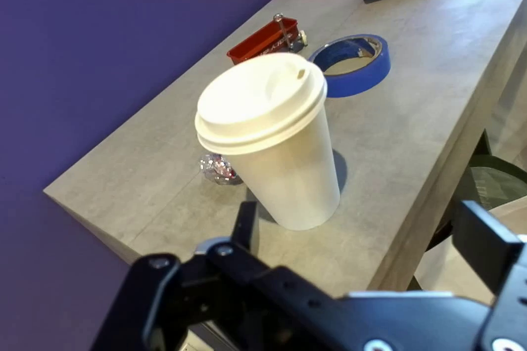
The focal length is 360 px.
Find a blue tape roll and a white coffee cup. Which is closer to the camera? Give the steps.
Blue tape roll: pixel (356, 46), depth ≈ 44.2 cm
White coffee cup: pixel (262, 126), depth ≈ 20.5 cm
Comparison: 20.5 < 44.2
Closer: white coffee cup
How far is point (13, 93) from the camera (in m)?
0.43
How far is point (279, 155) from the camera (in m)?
0.22
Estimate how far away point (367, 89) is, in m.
0.39
